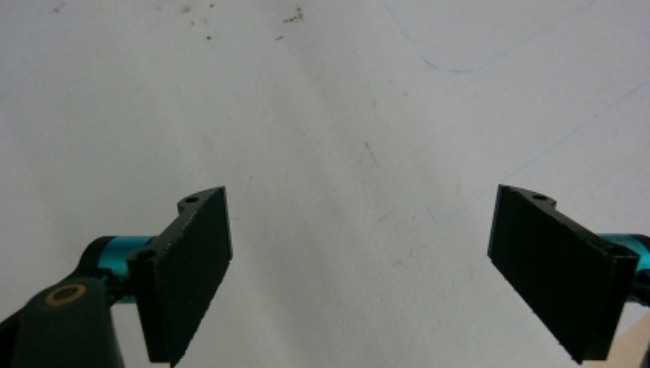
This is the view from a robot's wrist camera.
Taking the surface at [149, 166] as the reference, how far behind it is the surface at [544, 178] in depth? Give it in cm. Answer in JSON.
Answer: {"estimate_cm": 4.0}
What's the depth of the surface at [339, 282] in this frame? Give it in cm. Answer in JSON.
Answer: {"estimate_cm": 19.0}
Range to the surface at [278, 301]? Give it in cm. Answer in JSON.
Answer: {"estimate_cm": 18.3}
